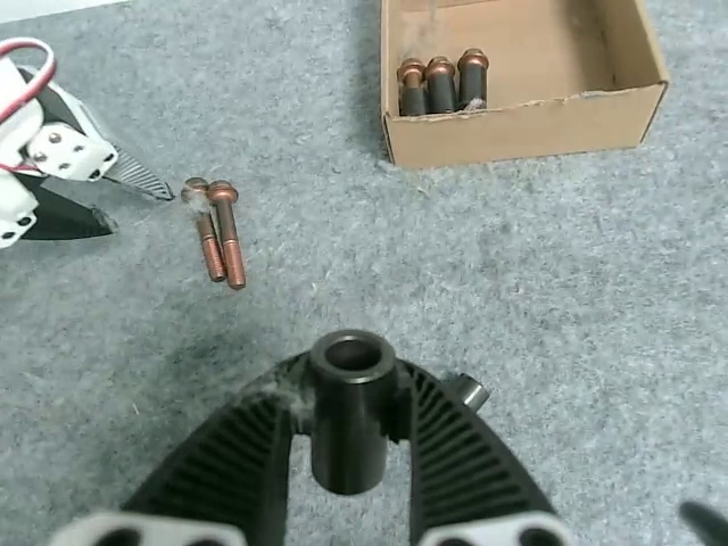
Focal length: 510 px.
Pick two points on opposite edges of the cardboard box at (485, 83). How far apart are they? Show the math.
Physical span ≈ 15.8 cm
Edges: (381, 83), (667, 83)
Span in the image = 667 − 381 = 286 px
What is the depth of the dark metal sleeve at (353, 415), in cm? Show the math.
Physical span ≈ 3.9 cm
Edges: (352, 330), (354, 494)
Span in the image = √((354 − 352)² + (494 − 330)²) = 164 px
Depth = focal length × physical span / span in the image = 510 × 3.9 / 164 = 12.1 cm
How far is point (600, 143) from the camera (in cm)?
31.5
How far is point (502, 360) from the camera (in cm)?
26.6
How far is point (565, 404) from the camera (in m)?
0.251
